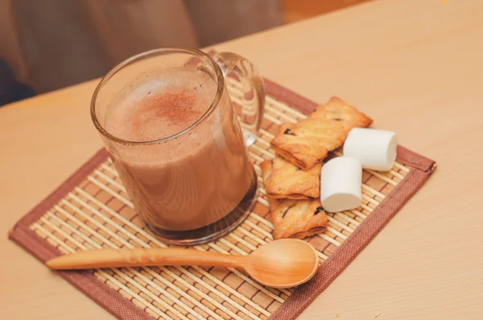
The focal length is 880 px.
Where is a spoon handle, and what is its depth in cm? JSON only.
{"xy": [141, 259], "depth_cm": 56.3}
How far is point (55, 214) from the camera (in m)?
0.622
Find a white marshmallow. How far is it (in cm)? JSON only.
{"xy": [340, 184], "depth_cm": 55.6}
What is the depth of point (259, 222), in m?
0.584
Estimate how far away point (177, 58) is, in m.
0.579
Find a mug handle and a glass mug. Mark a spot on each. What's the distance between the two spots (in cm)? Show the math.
Mug handle: at (244, 92), depth: about 59.0 cm
Glass mug: at (183, 139), depth: about 52.4 cm
Offset in the image plane: about 4.9 cm
Depth offset = 59.0 - 52.4 = 6.6 cm
Straight-line distance = sqrt(offset in the image plane^2 + depth offset^2) = sqrt(4.9^2 + 6.6^2) = 8.2 cm
